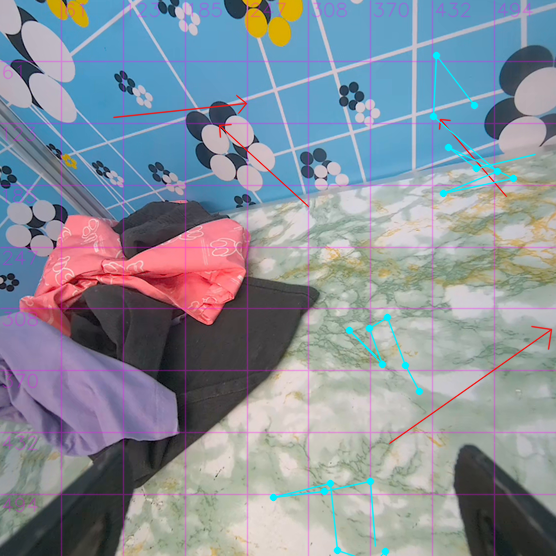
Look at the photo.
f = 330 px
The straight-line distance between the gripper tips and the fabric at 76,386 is 14 in.
